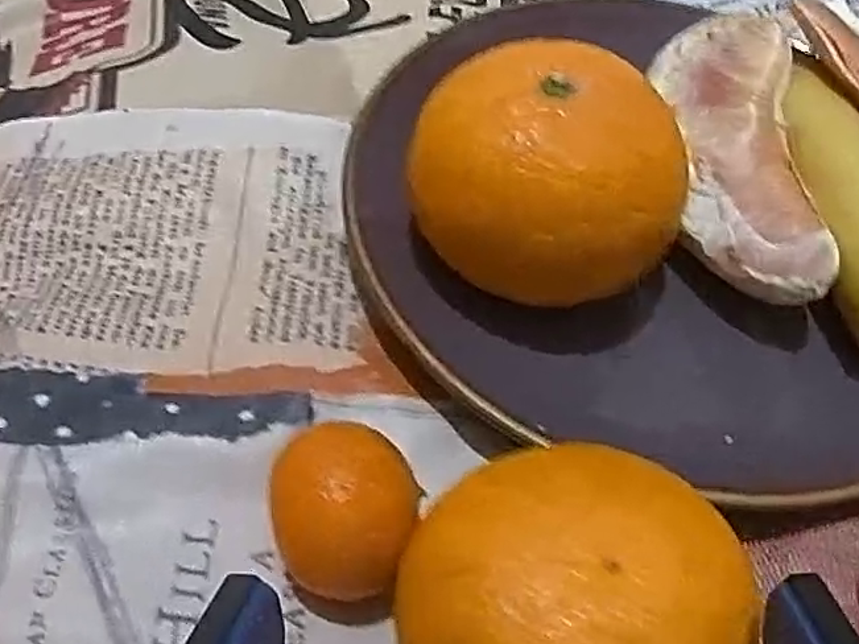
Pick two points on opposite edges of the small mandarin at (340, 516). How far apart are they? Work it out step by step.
True size: about 3.3 cm
Edges: (327, 603), (356, 423)
Size in pixels = sqrt((356 - 327)^2 + (603 - 423)^2) = 182 px
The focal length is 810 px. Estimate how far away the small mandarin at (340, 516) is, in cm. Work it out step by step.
Distance from the camera = focal length * true size / size in pixels = 810 * 3.3 / 182 = 14.7 cm
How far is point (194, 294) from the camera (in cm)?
19.1
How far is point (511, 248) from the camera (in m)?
0.171
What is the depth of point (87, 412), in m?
0.161
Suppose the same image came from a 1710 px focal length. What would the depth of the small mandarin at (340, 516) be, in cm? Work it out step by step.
Distance from the camera = focal length * true size / size in pixels = 1710 * 3.3 / 182 = 31.0 cm
